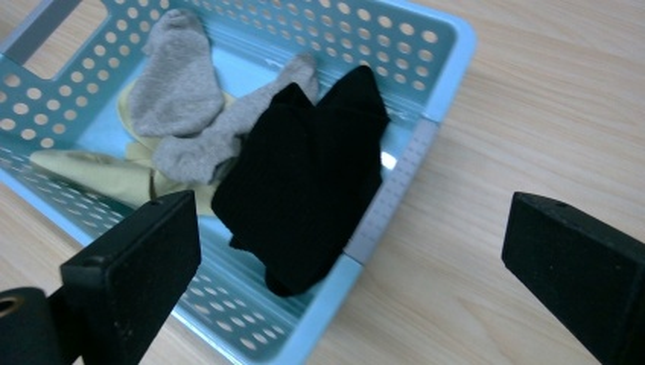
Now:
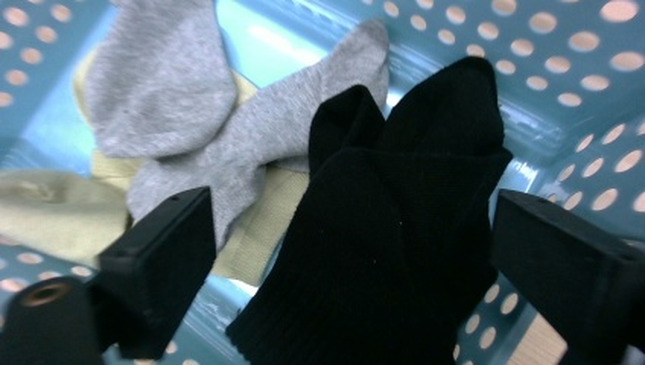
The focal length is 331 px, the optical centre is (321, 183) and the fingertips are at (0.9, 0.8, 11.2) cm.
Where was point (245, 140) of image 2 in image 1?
[227, 123]
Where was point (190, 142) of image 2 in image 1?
[193, 125]
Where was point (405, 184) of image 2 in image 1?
[314, 126]
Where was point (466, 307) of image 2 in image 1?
[365, 203]
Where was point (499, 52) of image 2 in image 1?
[375, 62]
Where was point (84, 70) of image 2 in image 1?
[126, 93]
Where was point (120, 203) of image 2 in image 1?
[146, 167]
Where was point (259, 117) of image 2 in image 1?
[236, 111]
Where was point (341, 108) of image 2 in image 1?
[283, 95]
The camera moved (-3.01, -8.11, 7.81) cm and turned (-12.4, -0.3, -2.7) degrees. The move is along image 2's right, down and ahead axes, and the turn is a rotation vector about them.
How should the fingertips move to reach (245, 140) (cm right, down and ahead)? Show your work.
Match in image 1: (227, 123)
Lens distortion: small
Corrected for the turn = (227, 123) rotated by (12.4, 0.3, 2.7) degrees = (227, 40)
Disparity in y = 40 - 140 = -100 px
Pixels from centre = 40 - 183 = -143 px
Depth = (focal length * move down - pixels from centre * move ahead) / disparity = (331 * (-8.11) - (-143) * 7.81) / (-100) = (-2684.41 - (-1116.83)) / (-100) = -1567.58 / (-100) = 15.7 cm
Right of the camera = (x - centre x) * depth / focal length = (245 - 321) * 15.7 / 331 = -3.6 cm
Down from the camera = (y - centre y) * depth / focal length = (140 - 183) * 15.7 / 331 = -2.0 cm
Offset = (right, down, depth) - fingertips = (-3.6, -2.0, 15.7) - (0.9, 0.8, 11.2) = (-4.5, -2.8, 4.5) cm
Between the fingers? no
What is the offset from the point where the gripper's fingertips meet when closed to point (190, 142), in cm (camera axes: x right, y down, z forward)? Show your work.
Match in image 1: (193, 125)
Lens distortion: small
Corrected for the turn = (193, 125) rotated by (12.4, 0.3, 2.7) degrees = (191, 41)
Disparity in y = 41 - 142 = -101 px
Pixels from centre = 41 - 183 = -142 px
Depth = (focal length * move down - pixels from centre * move ahead) / disparity = (331 * (-8.11) - (-142) * 7.81) / (-101) = (-2684.41 - (-1109.02)) / (-101) = -1575.39 / (-101) = 15.6 cm
Right of the camera = (x - centre x) * depth / focal length = (190 - 321) * 15.6 / 331 = -6.2 cm
Down from the camera = (y - centre y) * depth / focal length = (142 - 183) * 15.6 / 331 = -1.9 cm
Offset = (right, down, depth) - fingertips = (-6.2, -1.9, 15.6) - (0.9, 0.8, 11.2) = (-7.1, -2.7, 4.4) cm
Between the fingers? no
